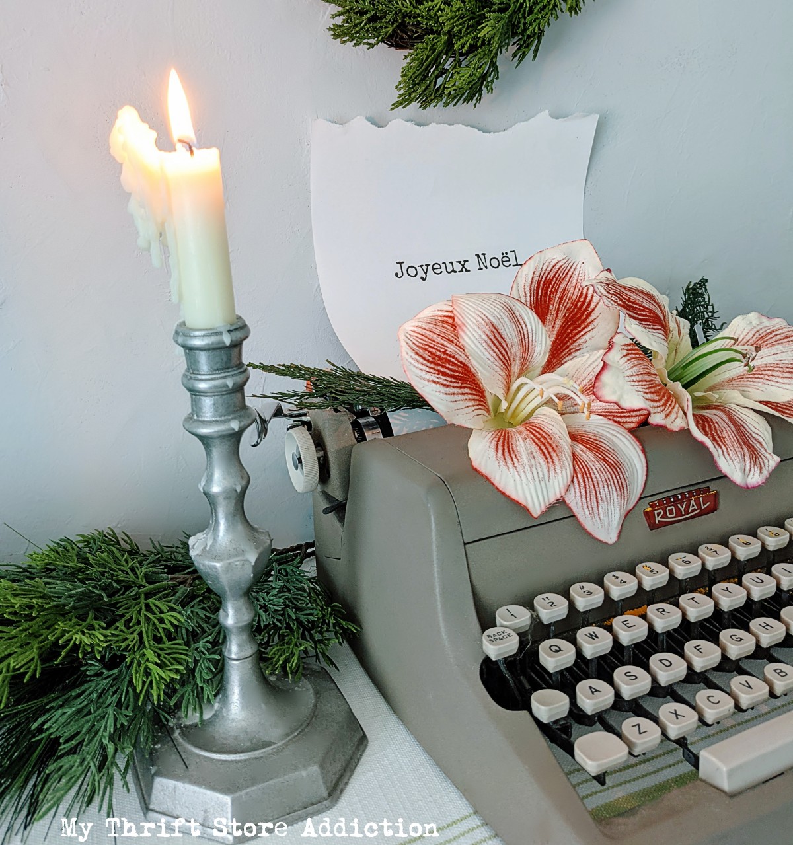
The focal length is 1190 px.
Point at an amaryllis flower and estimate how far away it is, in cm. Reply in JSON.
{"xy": [533, 388], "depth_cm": 68.0}
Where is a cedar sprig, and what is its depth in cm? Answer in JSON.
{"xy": [341, 388], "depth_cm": 76.9}
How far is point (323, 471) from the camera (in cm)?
75.3
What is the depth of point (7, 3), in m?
0.72
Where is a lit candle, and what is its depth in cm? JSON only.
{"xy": [178, 209], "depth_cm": 57.9}
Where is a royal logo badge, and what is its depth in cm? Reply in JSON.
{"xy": [681, 507], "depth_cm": 70.1}
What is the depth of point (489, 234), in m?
0.88
